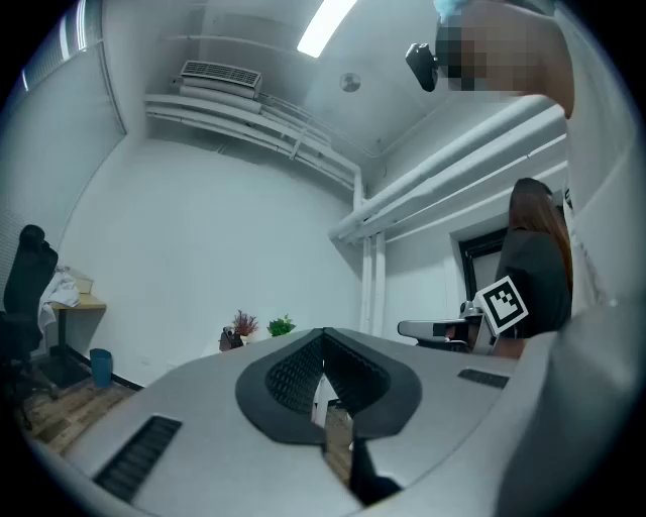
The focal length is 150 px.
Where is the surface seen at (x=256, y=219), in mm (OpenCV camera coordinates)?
(-679, -390, 1490)

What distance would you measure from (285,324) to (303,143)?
1.939 metres

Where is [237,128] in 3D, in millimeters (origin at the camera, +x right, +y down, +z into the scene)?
(-909, -1383, 1226)

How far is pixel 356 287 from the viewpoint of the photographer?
1.927 meters

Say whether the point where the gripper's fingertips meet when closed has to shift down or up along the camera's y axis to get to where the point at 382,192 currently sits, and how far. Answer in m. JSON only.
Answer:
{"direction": "up", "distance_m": 0.601}

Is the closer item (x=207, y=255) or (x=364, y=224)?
(x=207, y=255)

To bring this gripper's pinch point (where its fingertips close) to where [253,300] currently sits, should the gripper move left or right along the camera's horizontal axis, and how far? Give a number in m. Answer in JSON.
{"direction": "left", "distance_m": 0.631}

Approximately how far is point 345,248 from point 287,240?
0.788 meters

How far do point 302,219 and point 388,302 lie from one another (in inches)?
53.07

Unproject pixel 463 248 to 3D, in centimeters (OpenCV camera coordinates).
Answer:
(130.7, -7.6, 111.4)

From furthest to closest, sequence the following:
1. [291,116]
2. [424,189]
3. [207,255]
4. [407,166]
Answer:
[407,166] > [291,116] > [207,255] > [424,189]

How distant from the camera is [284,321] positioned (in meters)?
1.187

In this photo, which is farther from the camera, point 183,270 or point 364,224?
point 364,224

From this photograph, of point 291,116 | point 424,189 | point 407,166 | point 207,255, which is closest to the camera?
point 424,189

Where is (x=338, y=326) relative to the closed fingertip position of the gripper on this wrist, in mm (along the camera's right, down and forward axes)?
(178, 745, 1542)

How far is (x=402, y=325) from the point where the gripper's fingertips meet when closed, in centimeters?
16.3

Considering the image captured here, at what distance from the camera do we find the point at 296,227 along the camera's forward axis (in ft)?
5.582

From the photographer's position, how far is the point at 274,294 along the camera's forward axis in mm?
1401

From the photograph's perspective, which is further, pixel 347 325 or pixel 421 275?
pixel 347 325

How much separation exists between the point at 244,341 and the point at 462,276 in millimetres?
1904

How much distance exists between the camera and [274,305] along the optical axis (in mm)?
1373

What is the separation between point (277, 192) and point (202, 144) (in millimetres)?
1172

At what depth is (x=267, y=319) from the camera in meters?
1.311

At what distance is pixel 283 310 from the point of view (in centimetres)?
140.3

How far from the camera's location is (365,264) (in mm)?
1664

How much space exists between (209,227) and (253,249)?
48.1 cm

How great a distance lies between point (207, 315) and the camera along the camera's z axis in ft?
3.500
